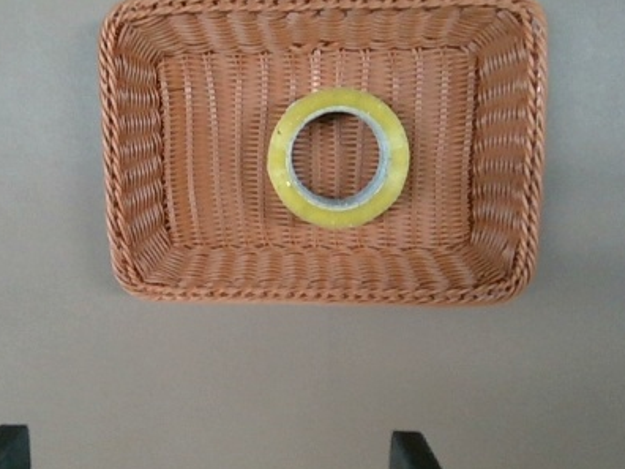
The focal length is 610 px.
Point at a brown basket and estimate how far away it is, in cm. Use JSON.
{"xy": [204, 71], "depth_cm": 53.5}
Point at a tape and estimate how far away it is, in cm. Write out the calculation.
Position in the image: (324, 210)
Endpoints: (267, 158), (409, 158)
Apparent span = 409 - 267 = 142 px
Actual span ~ 11.3 cm
Depth = focal length * actual span / apparent span = 610 * 11.3 / 142 = 48.5 cm
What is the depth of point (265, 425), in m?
0.591
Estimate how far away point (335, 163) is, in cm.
54.2
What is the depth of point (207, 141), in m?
0.545
